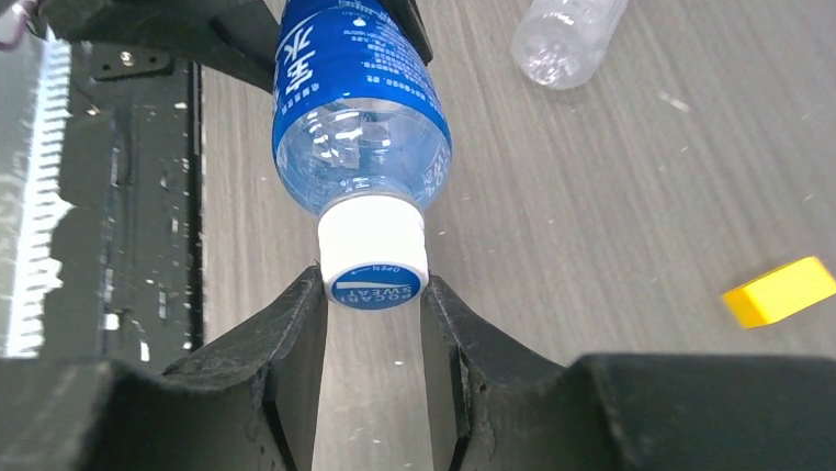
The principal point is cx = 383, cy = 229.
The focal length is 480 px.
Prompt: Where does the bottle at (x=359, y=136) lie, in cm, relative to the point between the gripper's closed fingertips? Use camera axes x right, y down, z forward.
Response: (-0.4, -4.3, -1.3)

